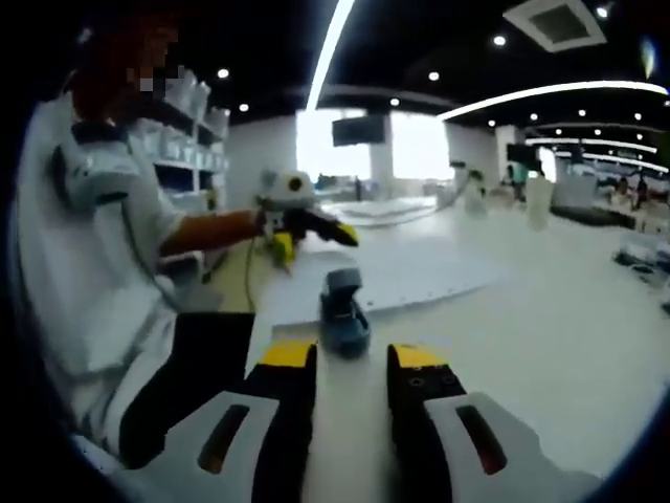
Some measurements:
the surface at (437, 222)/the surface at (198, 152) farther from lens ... The surface at (198, 152)
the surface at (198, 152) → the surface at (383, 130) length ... 2.11 m
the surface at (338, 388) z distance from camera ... 0.11 m
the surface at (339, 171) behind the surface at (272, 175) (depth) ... 3.98 m
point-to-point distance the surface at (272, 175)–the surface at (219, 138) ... 3.47 m
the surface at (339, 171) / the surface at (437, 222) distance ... 4.06 m
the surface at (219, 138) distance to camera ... 2.79 m
